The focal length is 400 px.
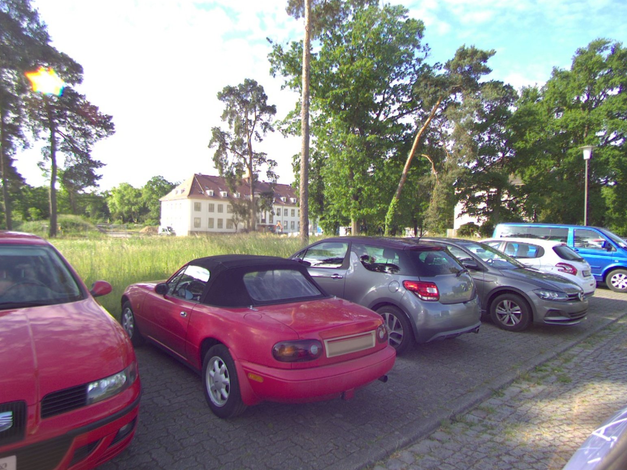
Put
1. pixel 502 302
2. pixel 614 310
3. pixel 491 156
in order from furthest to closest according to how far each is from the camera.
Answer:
pixel 491 156
pixel 614 310
pixel 502 302

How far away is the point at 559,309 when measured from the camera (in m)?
6.71

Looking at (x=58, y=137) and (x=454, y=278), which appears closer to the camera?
(x=454, y=278)

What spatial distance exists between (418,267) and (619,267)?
35.7 feet

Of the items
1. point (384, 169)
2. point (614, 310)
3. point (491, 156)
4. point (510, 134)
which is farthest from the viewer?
point (491, 156)

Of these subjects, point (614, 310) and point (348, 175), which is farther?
point (348, 175)

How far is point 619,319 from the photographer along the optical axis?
8282 millimetres

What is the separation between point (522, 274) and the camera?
7025mm

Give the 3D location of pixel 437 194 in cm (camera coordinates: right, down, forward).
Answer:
(1244, -397, 4192)

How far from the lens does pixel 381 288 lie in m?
5.36

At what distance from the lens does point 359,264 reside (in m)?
5.69

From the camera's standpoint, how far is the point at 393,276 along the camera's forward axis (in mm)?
5280

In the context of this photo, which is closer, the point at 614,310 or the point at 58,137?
the point at 614,310

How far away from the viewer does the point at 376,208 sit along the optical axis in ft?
148

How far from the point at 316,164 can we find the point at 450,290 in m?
68.5

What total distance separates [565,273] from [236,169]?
5124cm

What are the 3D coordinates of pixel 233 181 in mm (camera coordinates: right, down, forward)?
(-11161, -7081, 55199)

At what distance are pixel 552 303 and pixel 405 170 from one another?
37657mm

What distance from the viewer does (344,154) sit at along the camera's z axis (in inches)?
1648

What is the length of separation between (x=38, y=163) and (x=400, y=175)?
36.0 m

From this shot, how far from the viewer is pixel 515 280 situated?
6959mm

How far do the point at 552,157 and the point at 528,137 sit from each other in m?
8.58

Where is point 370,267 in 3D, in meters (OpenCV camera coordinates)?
(0.76, 0.42, 5.52)
